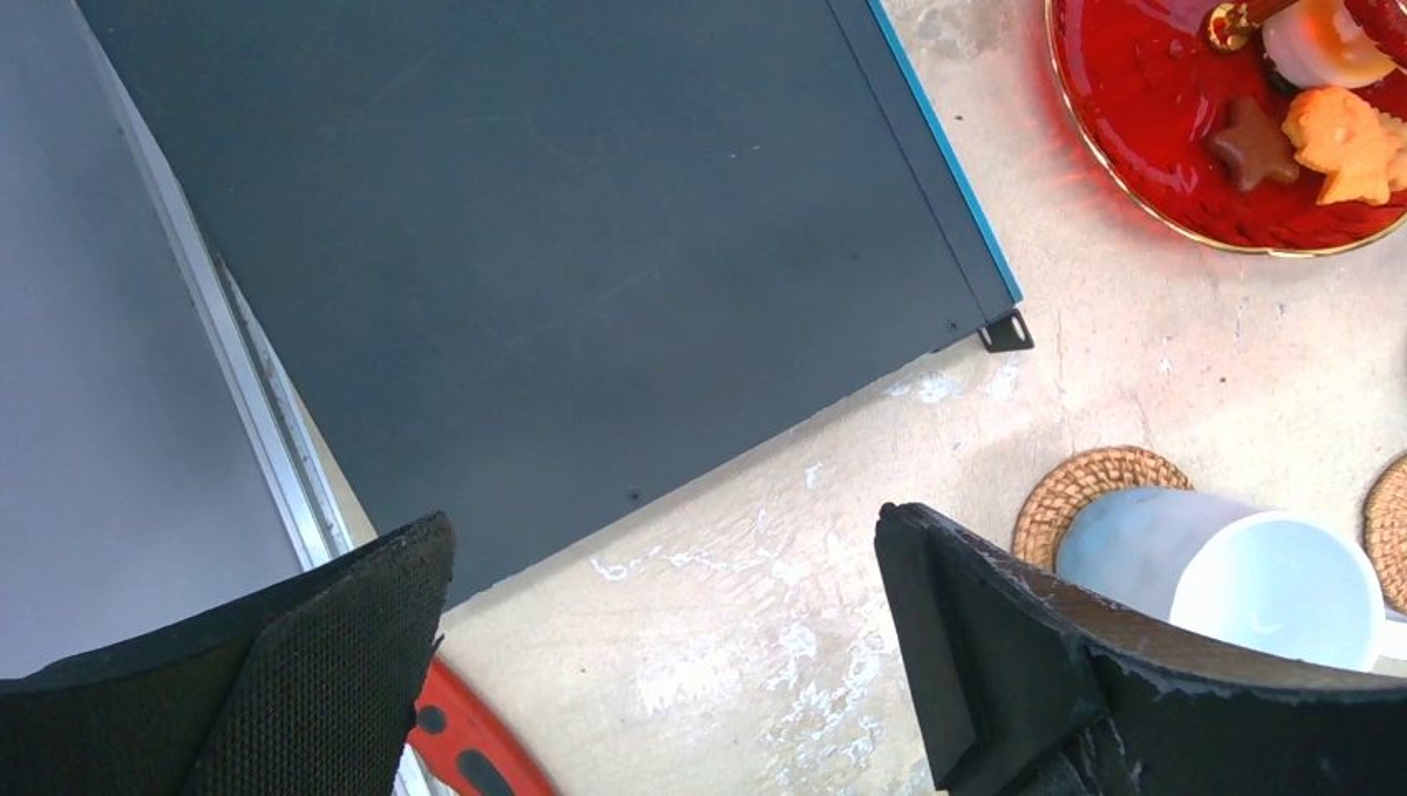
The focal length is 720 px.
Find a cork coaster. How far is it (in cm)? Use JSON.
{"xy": [1100, 471], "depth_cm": 35.6}
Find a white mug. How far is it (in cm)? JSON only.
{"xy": [1233, 571], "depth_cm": 31.2}
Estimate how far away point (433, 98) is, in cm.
28.4
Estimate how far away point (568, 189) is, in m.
0.291
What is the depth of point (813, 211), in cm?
30.0
